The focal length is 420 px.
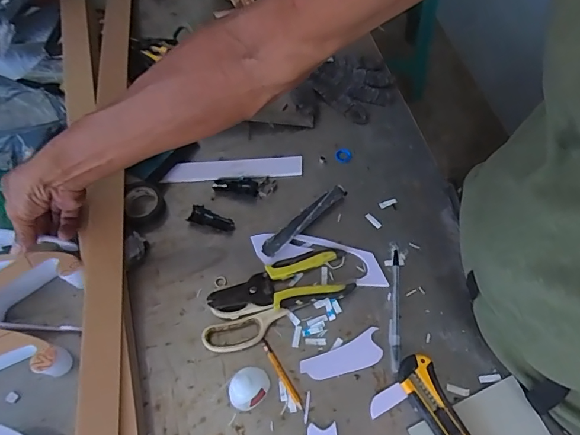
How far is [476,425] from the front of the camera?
1.460ft

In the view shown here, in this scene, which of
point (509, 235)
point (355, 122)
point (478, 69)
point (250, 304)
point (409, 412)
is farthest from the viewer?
point (478, 69)

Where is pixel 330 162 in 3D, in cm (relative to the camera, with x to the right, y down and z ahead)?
(6.1, -8.2, 61.8)

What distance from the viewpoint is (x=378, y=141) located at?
0.635m

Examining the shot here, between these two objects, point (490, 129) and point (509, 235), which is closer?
point (509, 235)

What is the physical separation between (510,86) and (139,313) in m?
1.549

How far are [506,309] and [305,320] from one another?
22.6 centimetres

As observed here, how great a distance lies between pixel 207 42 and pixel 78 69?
46.9 cm

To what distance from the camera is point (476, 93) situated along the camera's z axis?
5.135 ft

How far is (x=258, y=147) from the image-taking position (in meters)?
0.629

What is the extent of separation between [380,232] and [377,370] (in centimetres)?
17.9

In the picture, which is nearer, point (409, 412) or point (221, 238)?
point (409, 412)

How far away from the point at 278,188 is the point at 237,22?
280 mm

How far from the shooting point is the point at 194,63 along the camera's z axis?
36.4 centimetres

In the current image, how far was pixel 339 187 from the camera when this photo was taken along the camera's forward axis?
1.885 ft

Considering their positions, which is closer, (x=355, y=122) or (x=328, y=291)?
(x=328, y=291)

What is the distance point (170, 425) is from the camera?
462mm

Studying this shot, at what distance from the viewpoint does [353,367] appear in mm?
478

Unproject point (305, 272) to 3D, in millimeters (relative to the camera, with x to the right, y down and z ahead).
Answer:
(20, 70, 534)

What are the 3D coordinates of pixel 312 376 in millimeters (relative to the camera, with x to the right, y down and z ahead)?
(26, 180, 476)

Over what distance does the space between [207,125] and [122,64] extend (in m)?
0.370

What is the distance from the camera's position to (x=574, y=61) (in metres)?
0.248

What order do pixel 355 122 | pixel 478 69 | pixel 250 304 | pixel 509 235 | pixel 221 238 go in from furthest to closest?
pixel 478 69, pixel 355 122, pixel 221 238, pixel 250 304, pixel 509 235
